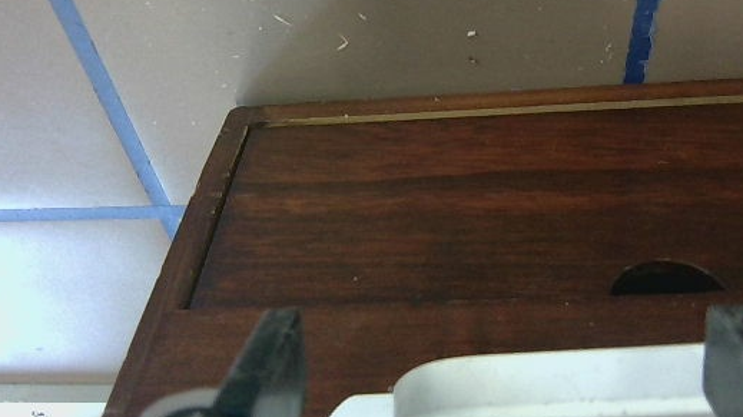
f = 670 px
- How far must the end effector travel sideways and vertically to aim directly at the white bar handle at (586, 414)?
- Right by 2.1 cm, down by 2.9 cm
